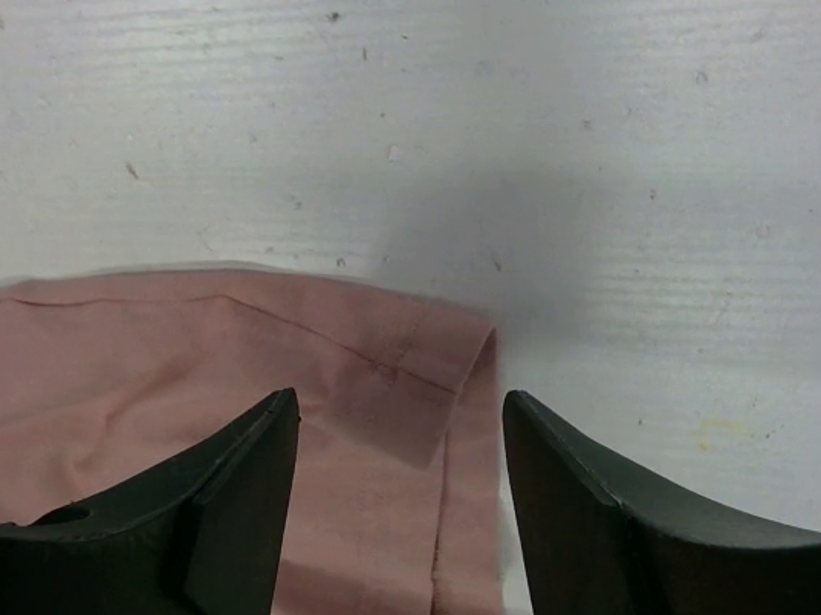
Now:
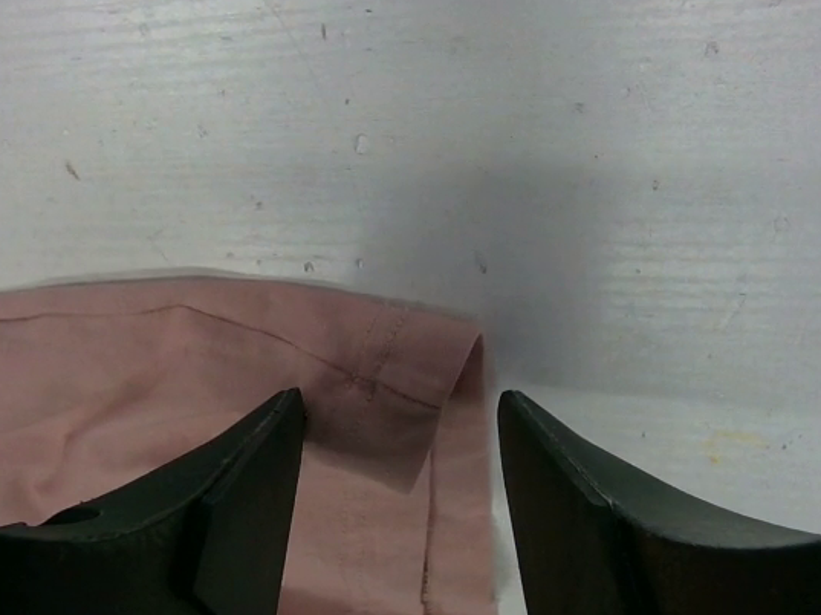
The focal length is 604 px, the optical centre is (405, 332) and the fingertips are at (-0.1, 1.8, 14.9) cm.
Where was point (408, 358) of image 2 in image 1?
[428, 347]
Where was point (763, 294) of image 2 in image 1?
[748, 294]
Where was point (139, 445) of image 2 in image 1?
[177, 423]
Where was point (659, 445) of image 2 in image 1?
[655, 433]
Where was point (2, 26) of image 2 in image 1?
[80, 43]
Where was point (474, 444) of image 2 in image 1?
[486, 429]
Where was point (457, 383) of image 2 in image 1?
[472, 370]
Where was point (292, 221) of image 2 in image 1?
[328, 220]
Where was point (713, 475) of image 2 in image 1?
[703, 461]
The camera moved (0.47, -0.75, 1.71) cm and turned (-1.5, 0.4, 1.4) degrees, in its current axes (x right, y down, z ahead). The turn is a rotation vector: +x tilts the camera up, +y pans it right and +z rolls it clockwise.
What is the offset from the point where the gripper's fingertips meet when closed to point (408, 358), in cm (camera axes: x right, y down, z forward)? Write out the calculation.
In image 1: (428, 347)
Lens distortion: small
Corrected for the turn = (428, 347) rotated by (1.5, -0.4, -1.4) degrees = (424, 331)
Parallax in y = 331 - 358 = -27 px
Pixels from centre = 331 - 332 = -1 px
Depth = (focal length * move down - pixels from centre * move ahead) / parallax = (604 * (-0.75) - (-1) * 1.71) / (-27) = (-453 - (-1.71)) / (-27) = -451.29 / (-27) = 16.7 cm
Right of the camera = (x - centre x) * depth / focal length = (408 - 405) * 16.7 / 604 = 0.1 cm
Down from the camera = (y - centre y) * depth / focal length = (358 - 332) * 16.7 / 604 = 0.7 cm
From the fingertips = (right, down, depth) - fingertips = (0.1, 0.7, 16.7) - (-0.1, 1.8, 14.9) = (0.2, -1.1, 1.8) cm
Between the fingers? no
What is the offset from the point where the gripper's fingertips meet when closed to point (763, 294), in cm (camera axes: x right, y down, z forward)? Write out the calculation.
In image 1: (748, 294)
Lens distortion: small
Corrected for the turn = (748, 294) rotated by (1.5, -0.4, -1.4) degrees = (742, 270)
Parallax in y = 270 - 294 = -24 px
Pixels from centre = 270 - 332 = -62 px
Depth = (focal length * move down - pixels from centre * move ahead) / parallax = (604 * (-0.75) - (-62) * 1.71) / (-24) = (-453 - (-106.02)) / (-24) = -346.98 / (-24) = 14.5 cm
Right of the camera = (x - centre x) * depth / focal length = (763 - 405) * 14.5 / 604 = 8.6 cm
Down from the camera = (y - centre y) * depth / focal length = (294 - 332) * 14.5 / 604 = -0.9 cm
From the fingertips = (right, down, depth) - fingertips = (8.6, -0.9, 14.5) - (-0.1, 1.8, 14.9) = (8.7, -2.7, -0.4) cm
Between the fingers? no
